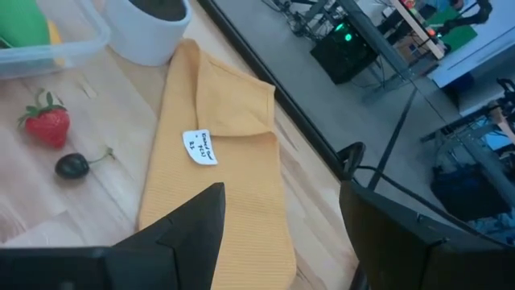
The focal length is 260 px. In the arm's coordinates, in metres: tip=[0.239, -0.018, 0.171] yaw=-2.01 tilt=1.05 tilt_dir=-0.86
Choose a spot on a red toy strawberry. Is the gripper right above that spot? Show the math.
Red toy strawberry: pixel (45, 119)
Going straight down, the gripper lands at: (149, 255)
Gap right in the picture ≈ -0.115 m
Gap up in the picture ≈ 0.097 m
Picture right, in the arm's axes = (cos(yaw), sin(yaw)) = (cos(-2.01), sin(-2.01)) = (-0.425, -0.905)
Picture up, in the arm's axes = (-sin(yaw), cos(yaw)) = (0.905, -0.425)
Move = gap right × picture right + gap up × picture up = -0.115 × (-0.425, -0.905) + 0.097 × (0.905, -0.425) = (0.137, 0.063) m
New position = tip + move = (0.239, -0.018) + (0.137, 0.063) = (0.376, 0.045) m
Length of the move = √(0.137² + 0.063²) = 0.151 m
Lined up (within 0.02 m)? 0.151 ≥ 0.02, so no
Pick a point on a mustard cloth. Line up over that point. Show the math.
Mustard cloth: pixel (217, 100)
Going straight down, the gripper lands at: (149, 255)
Gap right in the picture ≈ 0.048 m
Gap up in the picture ≈ 0.209 m
Picture right, in the arm's axes = (cos(yaw), sin(yaw)) = (cos(-2.01), sin(-2.01)) = (-0.425, -0.905)
Picture up, in the arm's axes = (-sin(yaw), cos(yaw)) = (0.905, -0.425)
Move = gap right × picture right + gap up × picture up = 0.048 × (-0.425, -0.905) + 0.209 × (0.905, -0.425) = (0.169, -0.132) m
New position = tip + move = (0.239, -0.018) + (0.169, -0.132) = (0.408, -0.150) m
Length of the move = √(0.169² + (-0.132)²) = 0.214 m
Already lined up (within 0.02 m)? 0.214 ≥ 0.02, so no
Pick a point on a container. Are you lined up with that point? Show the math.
Container: pixel (79, 44)
Going straight down, the gripper lands at: (149, 255)
Gap right in the picture ≈ -0.117 m
Gap up in the picture ≈ 0.176 m
Picture right, in the arm's axes = (cos(yaw), sin(yaw)) = (cos(-2.01), sin(-2.01)) = (-0.425, -0.905)
Picture up, in the arm's axes = (-sin(yaw), cos(yaw)) = (0.905, -0.425)
Move = gap right × picture right + gap up × picture up = -0.117 × (-0.425, -0.905) + 0.176 × (0.905, -0.425) = (0.209, 0.031) m
New position = tip + move = (0.239, -0.018) + (0.209, 0.031) = (0.448, 0.013) m
Length of the move = √(0.209² + 0.031²) = 0.211 m
Lined up (within 0.02 m)? 0.211 ≥ 0.02, so no
